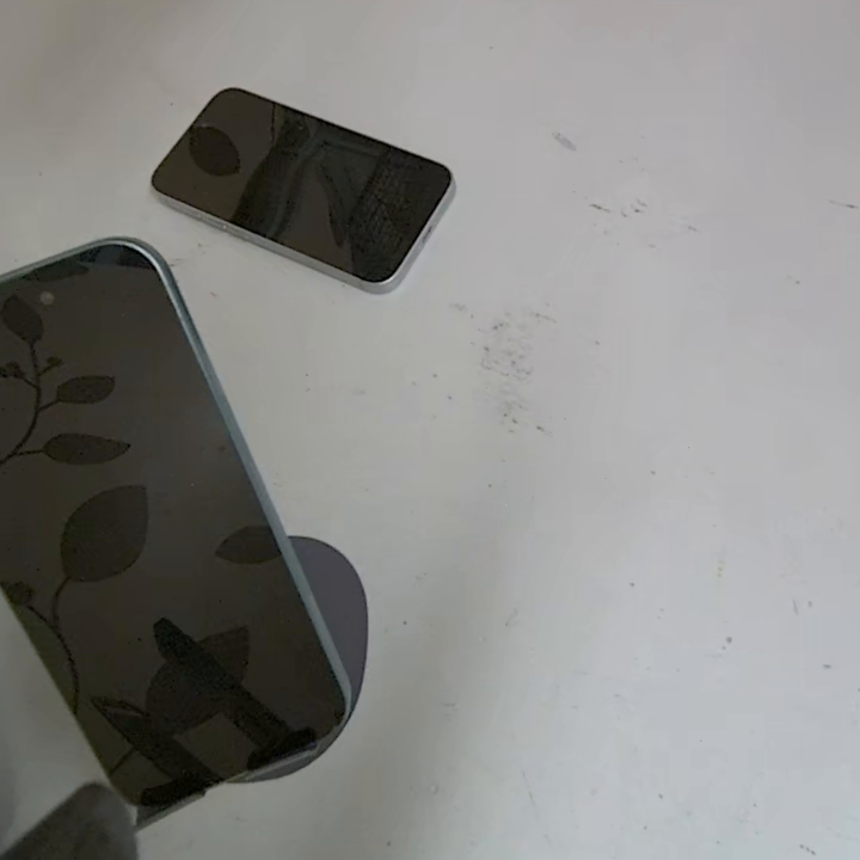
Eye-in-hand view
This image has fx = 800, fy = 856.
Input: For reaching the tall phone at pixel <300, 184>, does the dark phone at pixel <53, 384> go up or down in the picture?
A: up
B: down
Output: A
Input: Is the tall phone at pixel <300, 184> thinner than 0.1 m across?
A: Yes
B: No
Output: A
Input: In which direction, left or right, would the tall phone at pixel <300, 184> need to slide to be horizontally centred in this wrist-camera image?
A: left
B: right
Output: B
